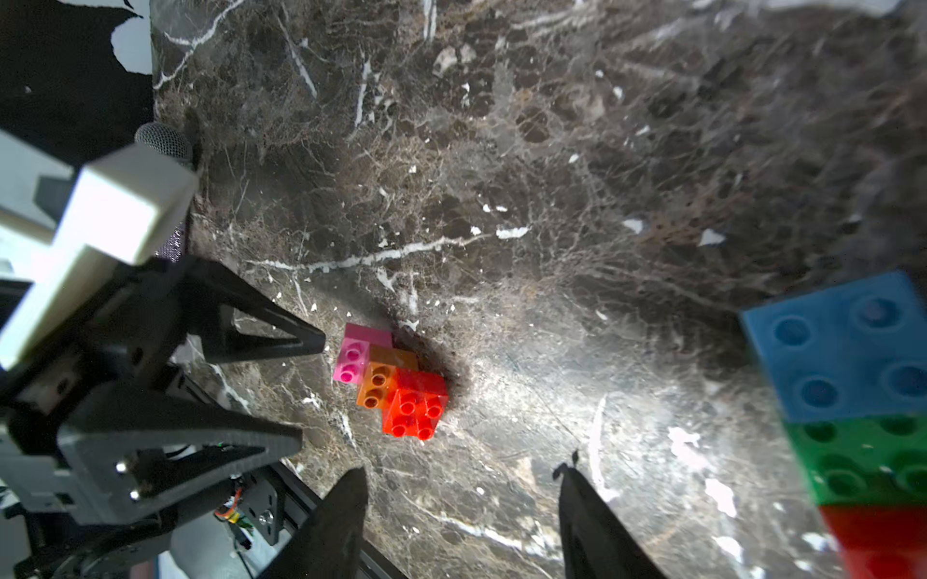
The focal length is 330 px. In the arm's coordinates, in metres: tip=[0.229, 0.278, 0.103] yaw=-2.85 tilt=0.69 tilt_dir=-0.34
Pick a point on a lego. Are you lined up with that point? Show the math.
Lego: at (838, 340)
Spot straight below the gripper: (557, 390)
Offset right in the image ≈ 0.086 m
Offset up in the image ≈ 0.041 m
Image right, in the arm's axes = (cos(yaw), sin(yaw)) = (cos(-2.85), sin(-2.85)) = (-0.958, -0.287)
Image up, in the arm's axes = (-sin(yaw), cos(yaw)) = (0.287, -0.958)
Move = offset right × image right + offset up × image up = 0.086 × (-0.958, -0.287) + 0.041 × (0.287, -0.958) = (-0.071, -0.064) m
New position = tip + move = (0.229, 0.278) + (-0.071, -0.064) = (0.158, 0.214) m
Length of the move = √((-0.071)² + (-0.064)²) = 0.096 m
Lined up (within 0.02 m)? 0.096 ≥ 0.02, so no
